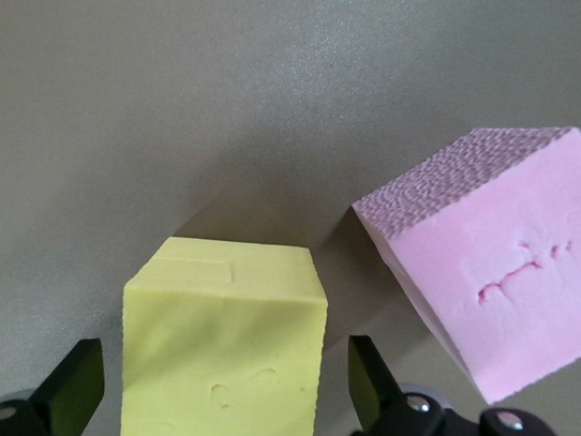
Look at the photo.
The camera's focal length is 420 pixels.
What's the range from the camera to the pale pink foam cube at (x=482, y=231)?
The pale pink foam cube at (x=482, y=231) sits about 0.118 m away.
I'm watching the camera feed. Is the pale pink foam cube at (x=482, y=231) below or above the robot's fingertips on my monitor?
In the photo, the pale pink foam cube at (x=482, y=231) is above the robot's fingertips.
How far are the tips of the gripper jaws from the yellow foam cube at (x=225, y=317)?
The yellow foam cube at (x=225, y=317) is 0.045 m away.
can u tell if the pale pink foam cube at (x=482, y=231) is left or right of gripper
I'd say right.
